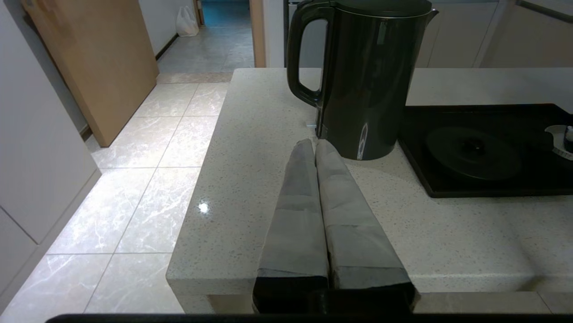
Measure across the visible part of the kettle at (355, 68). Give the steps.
True size ≈ 18.4 cm
Edges: (287, 46), (408, 86)
Size in the image = √((408 - 287)² + (86 - 46)²) = 127 px
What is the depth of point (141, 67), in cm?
253.9
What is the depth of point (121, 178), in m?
1.753
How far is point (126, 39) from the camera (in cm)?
229.9
